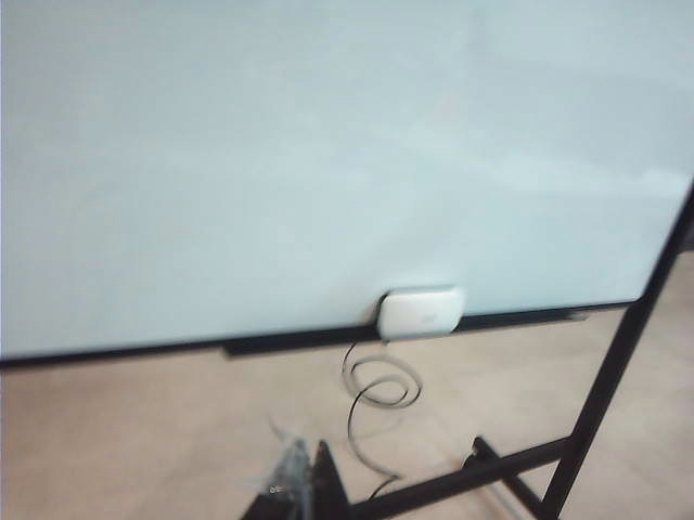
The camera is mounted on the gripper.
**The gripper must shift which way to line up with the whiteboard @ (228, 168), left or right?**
For the whiteboard @ (228, 168), it's left.

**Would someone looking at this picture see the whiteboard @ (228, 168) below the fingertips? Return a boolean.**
False.

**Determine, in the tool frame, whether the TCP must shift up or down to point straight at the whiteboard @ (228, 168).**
It's down.

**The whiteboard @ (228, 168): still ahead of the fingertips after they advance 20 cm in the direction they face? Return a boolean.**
True

